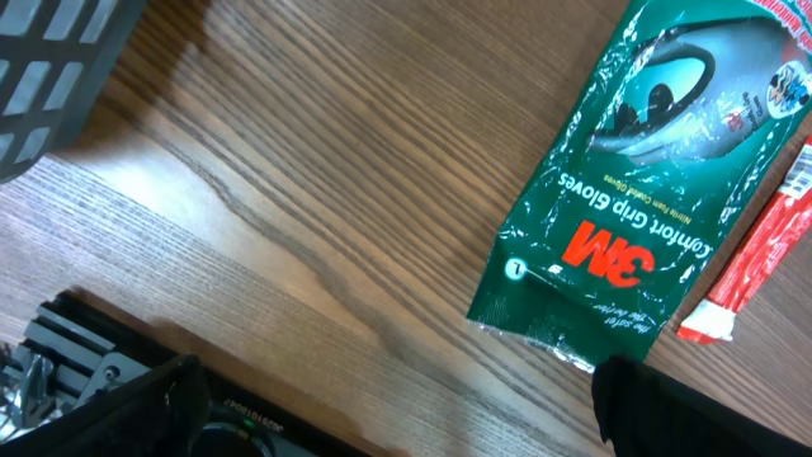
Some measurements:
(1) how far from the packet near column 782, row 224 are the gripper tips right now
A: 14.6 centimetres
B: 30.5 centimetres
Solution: B
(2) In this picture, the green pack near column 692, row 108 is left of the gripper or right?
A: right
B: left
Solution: A
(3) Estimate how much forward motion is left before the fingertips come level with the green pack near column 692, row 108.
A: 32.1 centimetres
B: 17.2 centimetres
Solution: B
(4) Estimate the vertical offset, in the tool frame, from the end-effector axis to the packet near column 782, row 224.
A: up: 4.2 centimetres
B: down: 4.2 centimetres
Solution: B
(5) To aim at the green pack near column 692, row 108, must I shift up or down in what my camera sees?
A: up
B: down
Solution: A
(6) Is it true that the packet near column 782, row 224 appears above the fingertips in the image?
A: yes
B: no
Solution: A
